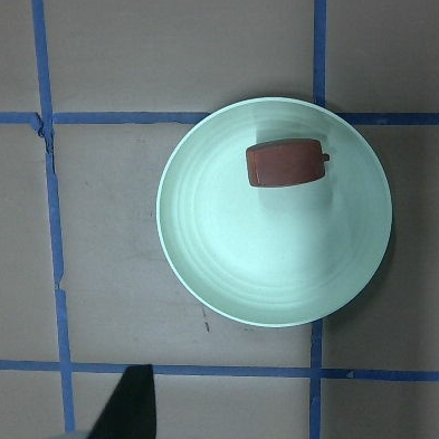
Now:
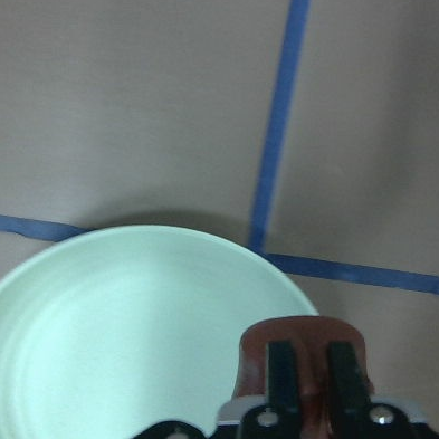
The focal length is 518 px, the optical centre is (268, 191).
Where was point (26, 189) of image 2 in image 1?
[176, 94]
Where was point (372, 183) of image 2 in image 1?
[389, 57]
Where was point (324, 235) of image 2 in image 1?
[362, 96]
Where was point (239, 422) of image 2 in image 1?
on the gripper
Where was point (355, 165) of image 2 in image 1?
[376, 47]
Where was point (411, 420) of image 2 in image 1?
on the gripper
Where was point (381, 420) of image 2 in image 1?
on the gripper
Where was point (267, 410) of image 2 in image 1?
on the gripper
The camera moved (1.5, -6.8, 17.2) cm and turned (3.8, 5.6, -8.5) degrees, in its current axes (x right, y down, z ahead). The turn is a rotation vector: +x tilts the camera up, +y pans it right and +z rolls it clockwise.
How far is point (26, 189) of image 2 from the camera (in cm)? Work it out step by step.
Same point in image 1: (176, 94)
Lens distortion: small
With the camera's turn undone = (176, 94) rotated by (-3.8, -5.6, 8.5) degrees = (137, 111)
Parallax in x = 137 - 26 = 111 px
Pixels from centre = 137 - 268 = -131 px
Depth = (focal length · move right - pixels from centre · move ahead) / parallax = (518 · 1.5 - (-131) · 17.2) / 111 = (777 - (-2253.2)) / 111 = 3030.2 / 111 = 27.3 cm
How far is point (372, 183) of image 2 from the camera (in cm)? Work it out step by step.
Same point in image 1: (389, 57)
Lens distortion: small
With the camera's turn undone = (389, 57) rotated by (-3.8, -5.6, 8.5) degrees = (351, 110)
Parallax in y = 110 - 183 = -73 px
Pixels from centre = 110 - 191 = -81 px
Depth = (focal length · move down - pixels from centre · move ahead) / parallax = (518 · (-6.8) - (-81) · 17.2) / (-73) = (-3522.4 - (-1393.2)) / (-73) = -2129.2 / (-73) = 29.2 cm
